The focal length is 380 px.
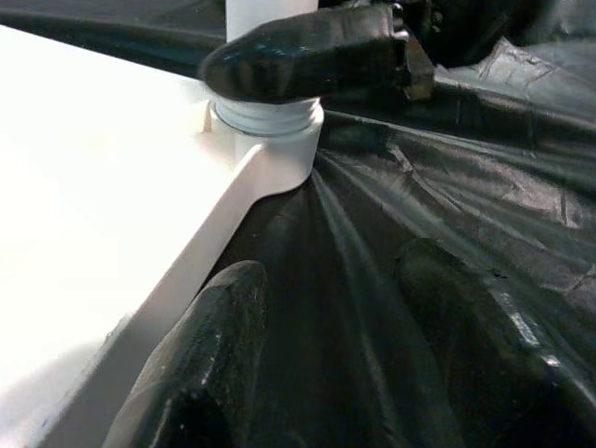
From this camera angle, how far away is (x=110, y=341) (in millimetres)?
86

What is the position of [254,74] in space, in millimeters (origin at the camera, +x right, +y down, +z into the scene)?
(-13, -46, 115)

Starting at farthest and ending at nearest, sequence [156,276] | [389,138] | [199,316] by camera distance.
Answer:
[389,138] > [156,276] > [199,316]

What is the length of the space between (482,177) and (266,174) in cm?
10.9

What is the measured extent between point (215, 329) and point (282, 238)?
0.10 m

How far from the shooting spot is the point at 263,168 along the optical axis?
167mm

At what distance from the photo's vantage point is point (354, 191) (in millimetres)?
181

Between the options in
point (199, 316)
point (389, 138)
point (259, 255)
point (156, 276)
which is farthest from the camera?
point (389, 138)

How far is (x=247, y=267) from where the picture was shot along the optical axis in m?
0.09

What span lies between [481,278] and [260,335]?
48mm

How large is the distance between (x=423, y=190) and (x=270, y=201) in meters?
0.07

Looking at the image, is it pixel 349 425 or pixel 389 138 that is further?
pixel 389 138

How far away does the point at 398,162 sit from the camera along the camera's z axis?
0.647ft

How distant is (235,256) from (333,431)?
0.07 meters

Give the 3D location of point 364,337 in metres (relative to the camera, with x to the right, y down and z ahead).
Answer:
(0.022, 0.037, 0.124)

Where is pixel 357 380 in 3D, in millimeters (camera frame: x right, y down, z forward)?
(18, 48, 115)

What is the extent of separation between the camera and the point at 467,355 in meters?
0.07

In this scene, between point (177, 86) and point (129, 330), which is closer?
point (129, 330)

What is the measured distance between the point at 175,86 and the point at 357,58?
12.0 cm

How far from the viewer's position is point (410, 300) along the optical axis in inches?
3.73

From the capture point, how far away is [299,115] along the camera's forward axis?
16.2 cm

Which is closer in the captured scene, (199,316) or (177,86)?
(199,316)

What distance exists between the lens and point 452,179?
18.9 cm
